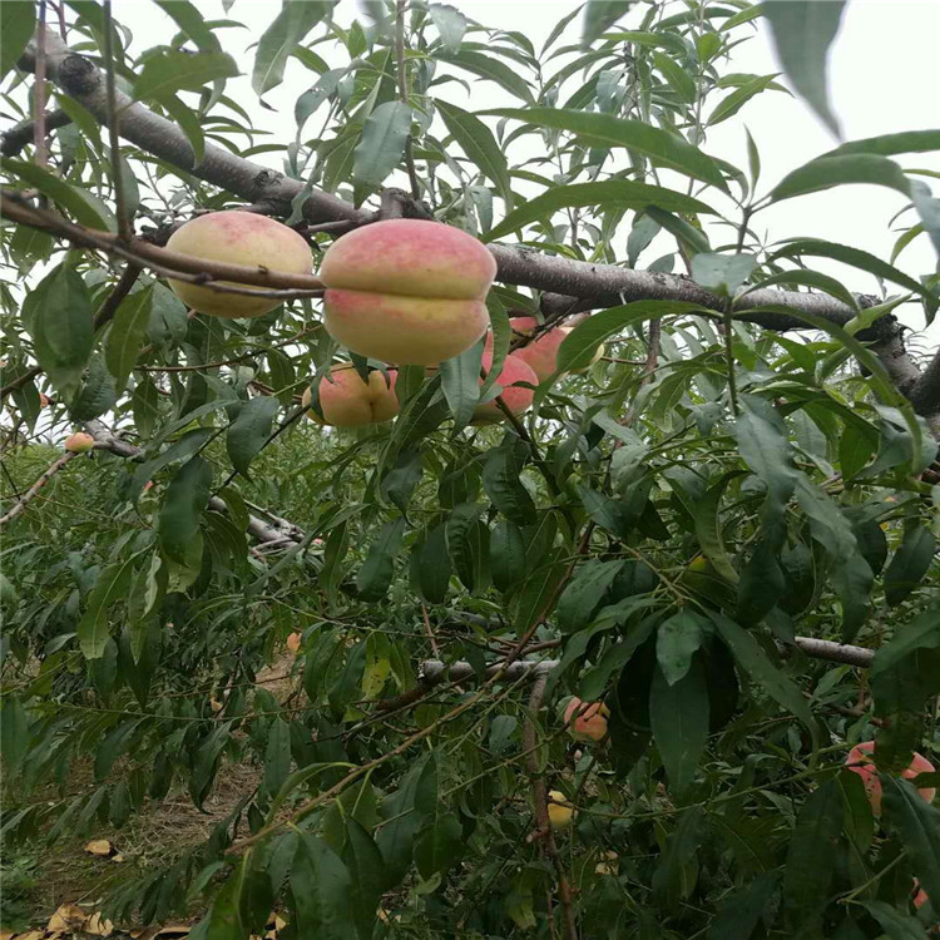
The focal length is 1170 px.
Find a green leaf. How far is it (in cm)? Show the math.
Position in the image: (626, 138)
Opposite edges: (483, 113), (718, 168)
Size in pixels = sqrt((718 - 483)^2 + (168 - 113)^2) = 241 px
Real size: about 10.5 cm
Depth = focal length * real size / size in pixels = 1170 * 10.5 / 241 = 51.0 cm
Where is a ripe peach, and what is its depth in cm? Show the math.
Position in the image: (406, 291)
Opposite edges: (327, 288), (485, 292)
Size in pixels = sqrt((485 - 327)^2 + (292 - 288)^2) = 158 px
Real size: about 8.0 cm
Depth = focal length * real size / size in pixels = 1170 * 8.0 / 158 = 59.2 cm
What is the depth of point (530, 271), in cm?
76.3
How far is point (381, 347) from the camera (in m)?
0.601
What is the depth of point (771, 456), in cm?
57.1
